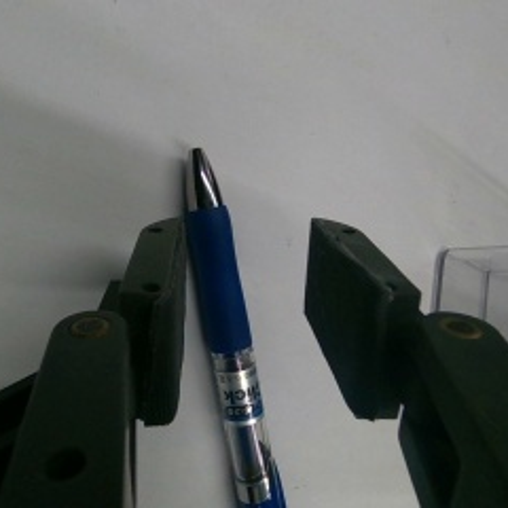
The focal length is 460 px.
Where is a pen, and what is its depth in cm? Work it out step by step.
Pixel: (208, 221)
Endpoints: (204, 334), (247, 326)
Size in the image = sqrt((247 - 204)^2 + (334 - 326)^2) = 44 px
Real size: about 1.2 cm
Depth = focal length * real size / size in the image = 460 * 1.2 / 44 = 12.5 cm
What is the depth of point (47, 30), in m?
0.11
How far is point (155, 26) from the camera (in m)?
0.12
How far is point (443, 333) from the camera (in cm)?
6.8
